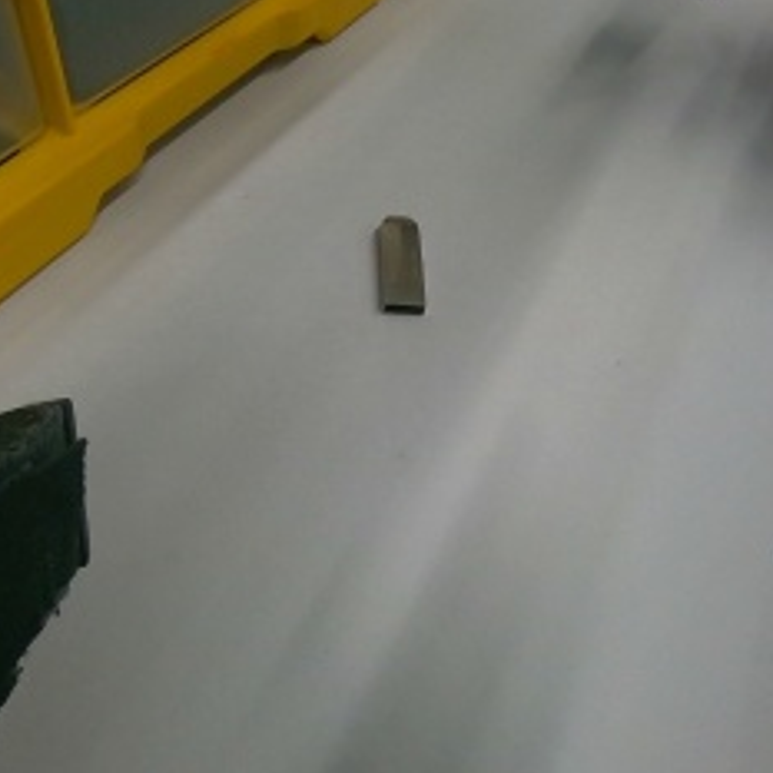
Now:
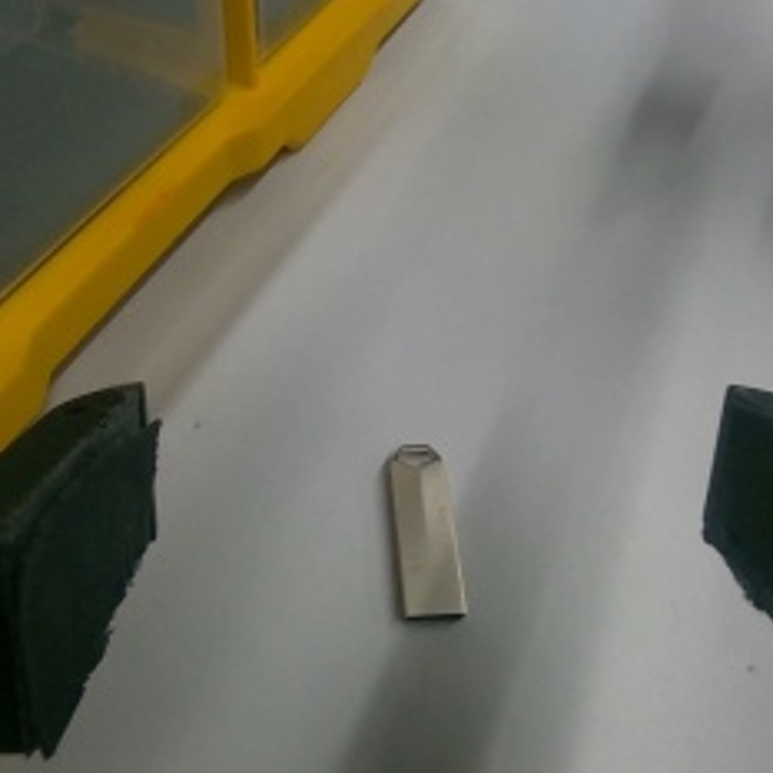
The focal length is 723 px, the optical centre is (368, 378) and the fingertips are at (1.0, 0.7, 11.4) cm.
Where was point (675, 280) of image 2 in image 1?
[601, 155]
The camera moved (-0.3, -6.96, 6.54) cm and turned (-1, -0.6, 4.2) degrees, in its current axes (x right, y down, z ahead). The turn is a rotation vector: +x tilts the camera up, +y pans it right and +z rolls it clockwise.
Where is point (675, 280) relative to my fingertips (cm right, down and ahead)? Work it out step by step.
Same point in image 1: (601, 155)
Lens distortion: small
Without the rotation = (601, 155) rotated by (1, 0.6, -4.2) degrees = (593, 123)
Parallax in y = 123 − 280 = -157 px
Pixels from centre = 123 − 378 = -255 px
Depth = (focal length × move down − pixels from centre × move ahead) ÷ parallax = (723 × (-6.96) − (-255) × 6.54) ÷ (-157) = (-5032.08 − (-1667.7)) ÷ (-157) = -3364.38 ÷ (-157) = 21.4 cm
Right of the camera = (x − centre x) × depth ÷ focal length = (675 − 368) × 21.4 ÷ 723 = 9.1 cm
Down from the camera = (y − centre y) × depth ÷ focal length = (280 − 378) × 21.4 ÷ 723 = -2.9 cm
Offset = (right, down, depth) − fingertips = (9.1, -2.9, 21.4) − (1.0, 0.7, 11.4) = (8.1, -3.6, 10.0) cm
Would the fingertips close on that exact spot? no
